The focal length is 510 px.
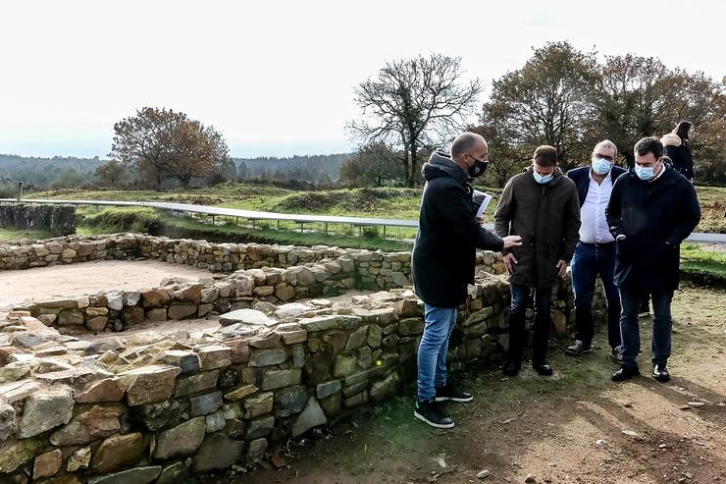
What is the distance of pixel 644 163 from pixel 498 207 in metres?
1.27

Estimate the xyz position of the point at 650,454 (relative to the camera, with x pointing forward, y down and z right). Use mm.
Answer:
(3479, 1435, 1950)

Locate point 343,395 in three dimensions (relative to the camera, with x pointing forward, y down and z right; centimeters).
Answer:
(404, 120, -15)

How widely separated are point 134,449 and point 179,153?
48.6 metres

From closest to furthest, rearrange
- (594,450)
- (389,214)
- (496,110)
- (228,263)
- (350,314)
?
1. (594,450)
2. (350,314)
3. (228,263)
4. (389,214)
5. (496,110)

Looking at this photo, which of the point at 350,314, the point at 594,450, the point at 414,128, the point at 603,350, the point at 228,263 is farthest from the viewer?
the point at 414,128

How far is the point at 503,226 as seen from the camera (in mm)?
4969

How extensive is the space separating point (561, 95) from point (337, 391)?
92.6 feet

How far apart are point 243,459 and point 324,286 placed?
5584mm

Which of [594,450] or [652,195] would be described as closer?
[594,450]

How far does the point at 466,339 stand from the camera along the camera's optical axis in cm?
495

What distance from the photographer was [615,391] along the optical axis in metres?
4.45

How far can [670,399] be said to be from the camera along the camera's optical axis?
13.9 ft

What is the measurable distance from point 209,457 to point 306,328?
1071mm

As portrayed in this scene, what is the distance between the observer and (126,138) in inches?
1925

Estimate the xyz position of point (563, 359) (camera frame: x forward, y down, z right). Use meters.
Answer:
(5.22, 1.20, 2.04)

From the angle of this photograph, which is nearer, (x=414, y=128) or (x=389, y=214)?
(x=389, y=214)

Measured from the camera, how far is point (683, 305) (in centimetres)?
708

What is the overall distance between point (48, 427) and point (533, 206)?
400cm

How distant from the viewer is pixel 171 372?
3197 mm

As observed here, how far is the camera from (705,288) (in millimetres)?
7965

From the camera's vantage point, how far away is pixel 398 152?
36938mm

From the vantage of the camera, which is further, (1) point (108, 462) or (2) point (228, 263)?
(2) point (228, 263)
